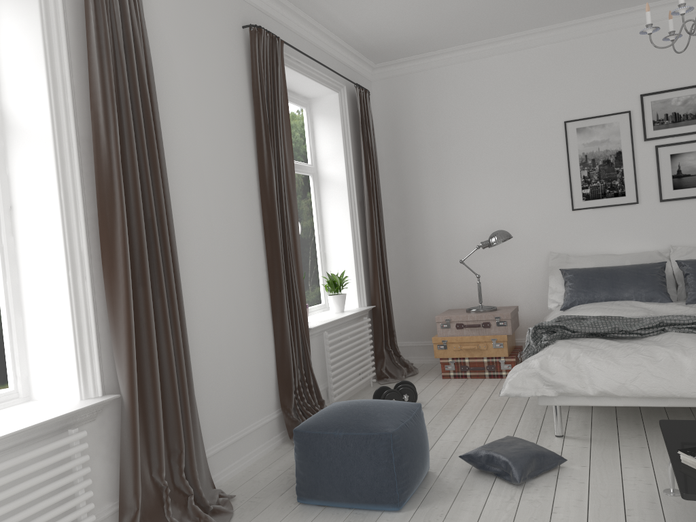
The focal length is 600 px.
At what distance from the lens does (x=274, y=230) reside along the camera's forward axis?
3.91 meters

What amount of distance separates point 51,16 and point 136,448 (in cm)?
184

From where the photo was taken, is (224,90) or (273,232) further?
(273,232)

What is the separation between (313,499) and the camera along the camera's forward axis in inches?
112

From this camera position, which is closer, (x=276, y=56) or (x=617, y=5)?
(x=276, y=56)

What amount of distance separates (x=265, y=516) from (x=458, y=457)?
1.13 meters

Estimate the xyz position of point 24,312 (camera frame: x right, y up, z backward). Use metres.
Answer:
(-1.40, -0.22, -2.61)

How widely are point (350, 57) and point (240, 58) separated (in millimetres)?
1964

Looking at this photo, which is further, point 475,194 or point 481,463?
point 475,194

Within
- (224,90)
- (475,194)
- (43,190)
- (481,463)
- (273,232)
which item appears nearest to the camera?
(43,190)

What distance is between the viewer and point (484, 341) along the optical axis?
5114mm

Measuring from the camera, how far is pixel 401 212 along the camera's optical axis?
609cm

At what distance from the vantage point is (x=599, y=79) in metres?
5.32

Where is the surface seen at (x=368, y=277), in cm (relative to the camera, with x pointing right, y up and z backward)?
(19, -16, -562)

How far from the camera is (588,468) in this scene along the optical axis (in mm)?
3003

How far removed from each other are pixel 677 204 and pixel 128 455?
4737 millimetres

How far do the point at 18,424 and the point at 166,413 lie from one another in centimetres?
68

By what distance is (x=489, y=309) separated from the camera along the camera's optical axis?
5228 millimetres

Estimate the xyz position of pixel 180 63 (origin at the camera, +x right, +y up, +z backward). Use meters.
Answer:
(-0.91, 1.07, -3.27)

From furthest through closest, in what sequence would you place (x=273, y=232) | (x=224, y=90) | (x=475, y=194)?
(x=475, y=194)
(x=273, y=232)
(x=224, y=90)

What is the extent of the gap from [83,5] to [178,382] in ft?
5.71

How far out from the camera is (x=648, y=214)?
5232 mm

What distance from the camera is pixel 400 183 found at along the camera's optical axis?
239 inches
